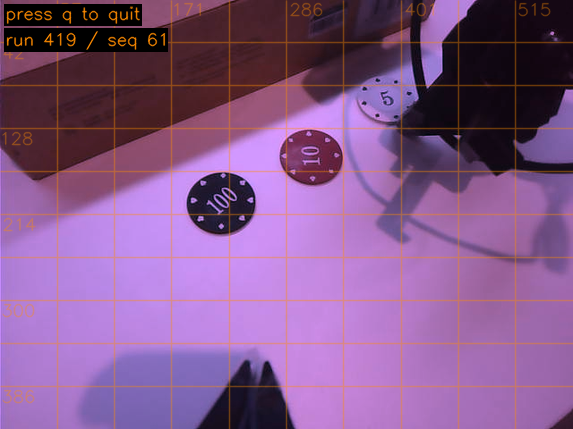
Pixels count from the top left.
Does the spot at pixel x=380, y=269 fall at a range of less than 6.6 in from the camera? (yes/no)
No.

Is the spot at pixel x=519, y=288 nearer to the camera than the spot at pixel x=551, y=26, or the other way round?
The spot at pixel x=551, y=26.

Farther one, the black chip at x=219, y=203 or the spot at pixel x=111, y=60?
The black chip at x=219, y=203.

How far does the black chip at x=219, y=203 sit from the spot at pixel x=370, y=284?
Roughly 3.7 in.

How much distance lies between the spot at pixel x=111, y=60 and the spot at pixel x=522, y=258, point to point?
Roughly 9.4 in.

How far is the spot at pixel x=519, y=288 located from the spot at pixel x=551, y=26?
Roughly 5.2 in.

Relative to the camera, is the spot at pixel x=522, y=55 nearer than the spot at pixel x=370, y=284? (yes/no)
Yes.

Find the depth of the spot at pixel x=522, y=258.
Roughly 9.0 in.

